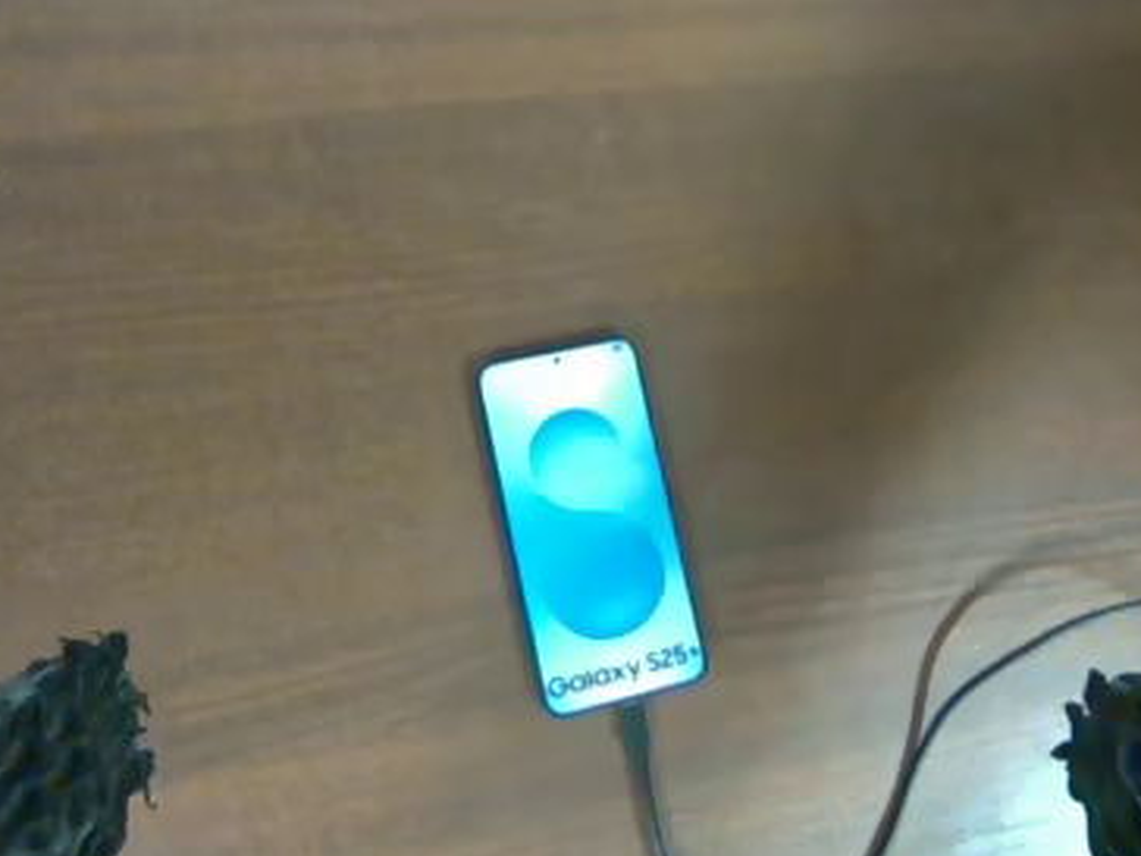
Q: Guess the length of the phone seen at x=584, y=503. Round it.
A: 16 centimeters
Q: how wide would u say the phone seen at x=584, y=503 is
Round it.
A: 7 centimeters
